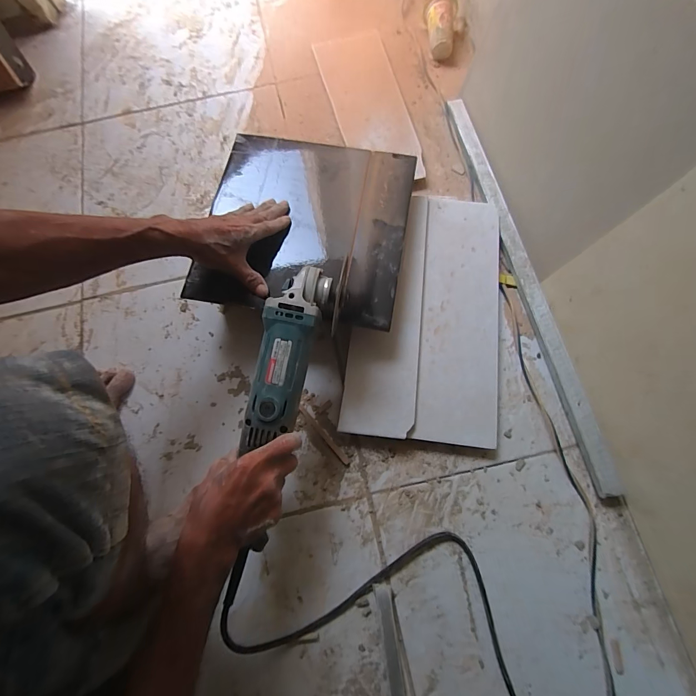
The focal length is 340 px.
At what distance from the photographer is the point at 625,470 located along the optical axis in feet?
1.51

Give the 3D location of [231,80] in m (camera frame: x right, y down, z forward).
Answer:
(-0.243, -0.557, 0.718)

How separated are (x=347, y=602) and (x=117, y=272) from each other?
0.63m

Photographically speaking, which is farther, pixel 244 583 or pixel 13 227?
pixel 244 583

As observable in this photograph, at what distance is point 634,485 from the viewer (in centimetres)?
45.0

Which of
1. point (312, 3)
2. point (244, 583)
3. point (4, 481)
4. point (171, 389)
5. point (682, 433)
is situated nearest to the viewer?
point (4, 481)

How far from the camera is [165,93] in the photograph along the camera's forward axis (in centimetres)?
72.2

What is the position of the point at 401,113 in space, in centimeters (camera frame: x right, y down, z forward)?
(10.3, -45.6, 67.0)

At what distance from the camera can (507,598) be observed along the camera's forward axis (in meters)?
0.45

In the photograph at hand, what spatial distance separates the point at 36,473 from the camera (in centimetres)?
15.3

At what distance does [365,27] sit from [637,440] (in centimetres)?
93.7

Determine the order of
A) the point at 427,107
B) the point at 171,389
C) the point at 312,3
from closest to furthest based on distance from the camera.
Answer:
the point at 171,389 < the point at 427,107 < the point at 312,3

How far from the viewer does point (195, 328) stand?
56.3 cm

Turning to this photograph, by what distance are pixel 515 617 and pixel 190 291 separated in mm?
615

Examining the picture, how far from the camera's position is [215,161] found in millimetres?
662

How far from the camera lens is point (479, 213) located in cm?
58.3

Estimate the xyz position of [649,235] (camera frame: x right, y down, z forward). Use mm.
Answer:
(336, -126, 385)

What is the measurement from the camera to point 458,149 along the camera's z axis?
0.65m

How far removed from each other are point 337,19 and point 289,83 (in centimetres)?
19.9

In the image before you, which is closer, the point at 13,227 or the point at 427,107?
the point at 13,227

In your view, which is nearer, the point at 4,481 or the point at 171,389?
the point at 4,481

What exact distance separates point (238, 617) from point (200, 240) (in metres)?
0.48

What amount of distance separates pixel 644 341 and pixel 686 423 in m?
0.10
